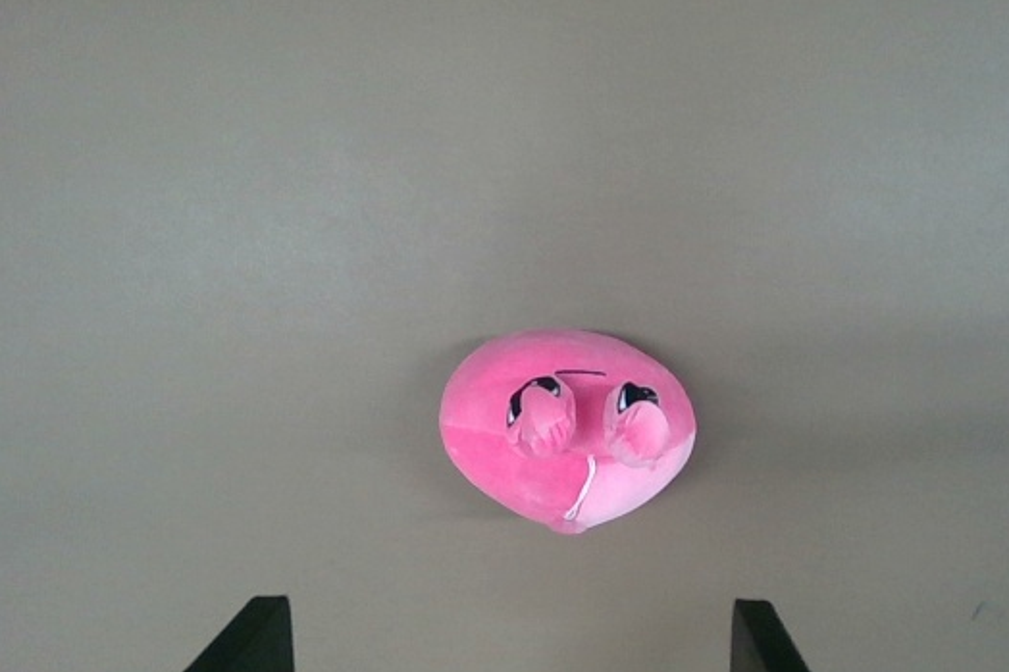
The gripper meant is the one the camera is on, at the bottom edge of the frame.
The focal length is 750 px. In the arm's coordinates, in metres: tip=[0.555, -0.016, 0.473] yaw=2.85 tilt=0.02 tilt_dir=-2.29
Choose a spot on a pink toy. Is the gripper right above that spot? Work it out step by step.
Pink toy: at (572, 426)
Spot straight below the gripper: (538, 432)
Gap right in the picture ≈ 0.022 m
Gap up in the picture ≈ 0.001 m
Picture right, in the arm's axes = (cos(yaw), sin(yaw)) = (cos(2.85), sin(2.85)) = (-0.958, 0.287)
Picture up, in the arm's axes = (-sin(yaw), cos(yaw)) = (-0.287, -0.958)
Move = gap right * picture right + gap up * picture up = 0.022 * (-0.958, 0.287) + 0.001 * (-0.287, -0.958) = (-0.021, 0.005) m
New position = tip + move = (0.555, -0.016) + (-0.021, 0.005) = (0.534, -0.011) m
Length of the move = sqrt((-0.021)^2 + 0.005^2) = 0.022 m
Lined up (within 0.02 m)? 0.022 >= 0.02, so no
